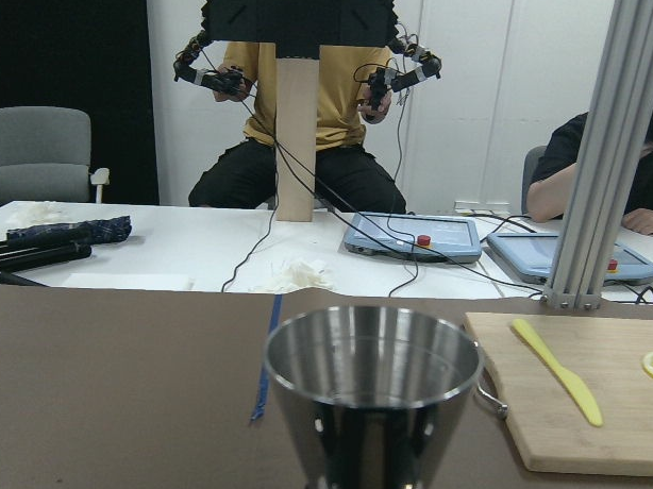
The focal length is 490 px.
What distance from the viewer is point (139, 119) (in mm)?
2284

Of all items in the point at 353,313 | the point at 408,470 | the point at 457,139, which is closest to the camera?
the point at 408,470

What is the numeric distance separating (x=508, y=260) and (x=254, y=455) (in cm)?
77.6

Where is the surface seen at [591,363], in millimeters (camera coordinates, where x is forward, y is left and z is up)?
(524, -281, -126)

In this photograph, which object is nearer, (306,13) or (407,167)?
(306,13)

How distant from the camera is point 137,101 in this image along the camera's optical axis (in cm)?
225.5

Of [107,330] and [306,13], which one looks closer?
[107,330]

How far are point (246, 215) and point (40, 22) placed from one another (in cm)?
154.5

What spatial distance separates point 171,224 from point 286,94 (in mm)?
422

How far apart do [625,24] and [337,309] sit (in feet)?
1.65

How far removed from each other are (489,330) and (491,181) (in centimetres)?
217.5

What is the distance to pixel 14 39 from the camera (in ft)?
6.92

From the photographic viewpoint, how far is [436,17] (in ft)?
7.53

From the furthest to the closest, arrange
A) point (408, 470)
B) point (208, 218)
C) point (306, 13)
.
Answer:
point (208, 218) → point (306, 13) → point (408, 470)

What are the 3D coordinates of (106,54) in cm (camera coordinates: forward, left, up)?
(217.0, 96.5, 83.5)

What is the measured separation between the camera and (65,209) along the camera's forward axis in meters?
1.27

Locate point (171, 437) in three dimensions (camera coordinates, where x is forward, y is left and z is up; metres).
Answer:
(0.426, 0.134, -0.167)

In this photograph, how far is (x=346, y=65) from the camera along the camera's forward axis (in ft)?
5.12

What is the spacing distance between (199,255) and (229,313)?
17.81 inches

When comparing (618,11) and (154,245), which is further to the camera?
(154,245)

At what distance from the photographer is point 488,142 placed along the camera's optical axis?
99.35 inches

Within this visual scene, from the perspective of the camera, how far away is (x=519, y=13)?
2.30 meters

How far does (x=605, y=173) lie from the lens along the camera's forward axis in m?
0.59
